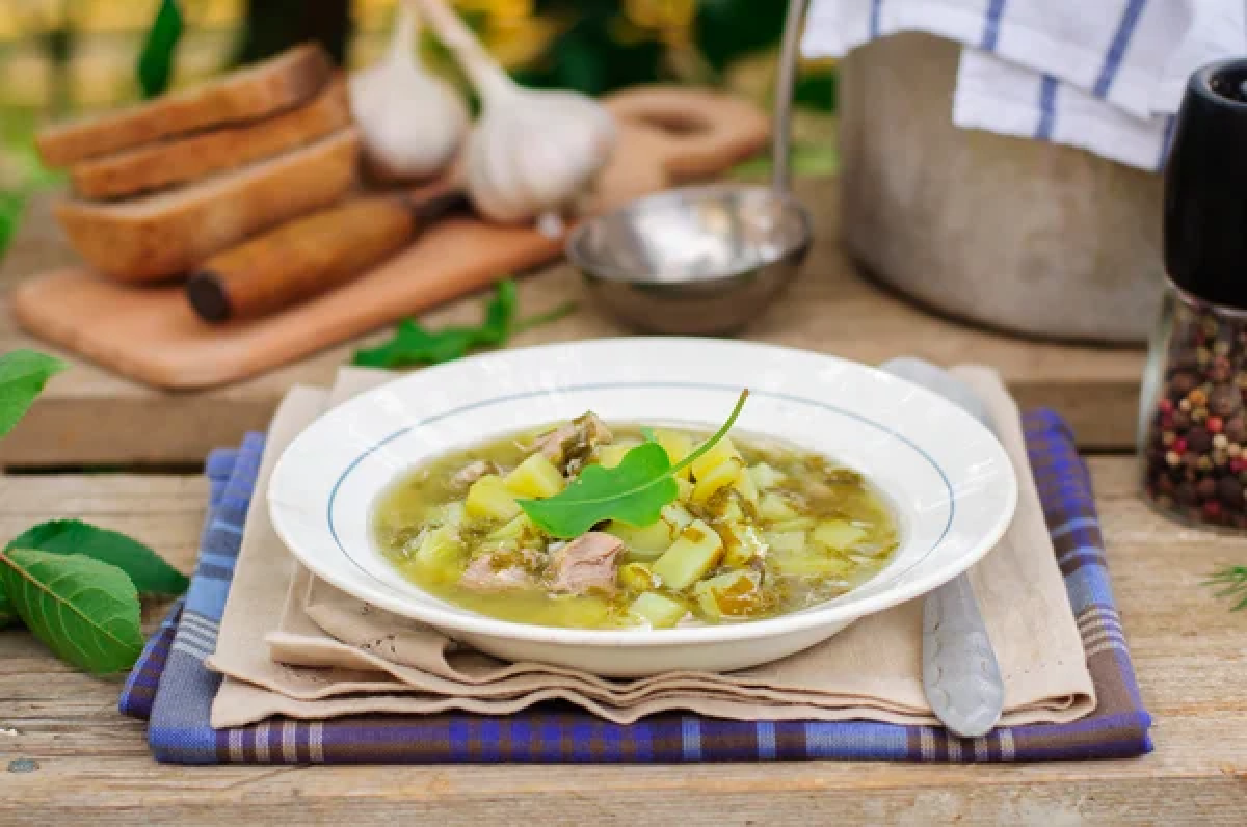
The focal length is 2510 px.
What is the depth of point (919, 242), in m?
0.997
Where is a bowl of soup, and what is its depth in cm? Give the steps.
Pixel: (643, 501)
Edge pixels: (269, 501), (1011, 495)
Size in pixels = √((1011 - 269)² + (501 - 495)²) = 742 px
Physical size ≈ 23.0 cm
Depth = focal length × physical size / size in pixels = 2510 × 23.0 / 742 = 77.8 cm
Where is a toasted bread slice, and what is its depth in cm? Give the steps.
Pixel: (208, 210)
Edge pixels: (80, 252), (356, 163)
Size in pixels = √((356 - 80)² + (252 - 163)²) = 290 px
Physical size ≈ 12.2 cm
Depth = focal length × physical size / size in pixels = 2510 × 12.2 / 290 = 105.6 cm
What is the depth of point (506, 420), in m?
0.847
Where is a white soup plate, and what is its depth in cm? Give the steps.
Pixel: (649, 387)
Edge pixels: (275, 481), (1011, 474)
Size in pixels = √((1011 - 275)² + (481 - 474)²) = 736 px
Physical size ≈ 23.8 cm
Depth = focal length × physical size / size in pixels = 2510 × 23.8 / 736 = 81.2 cm
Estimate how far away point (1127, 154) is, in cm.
91.5
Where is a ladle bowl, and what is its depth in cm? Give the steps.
Pixel: (693, 256)
Edge pixels: (580, 271), (809, 239)
Size in pixels = √((809 - 580)² + (271 - 239)²) = 231 px
Physical size ≈ 9.5 cm
Depth = focal length × physical size / size in pixels = 2510 × 9.5 / 231 = 103.2 cm
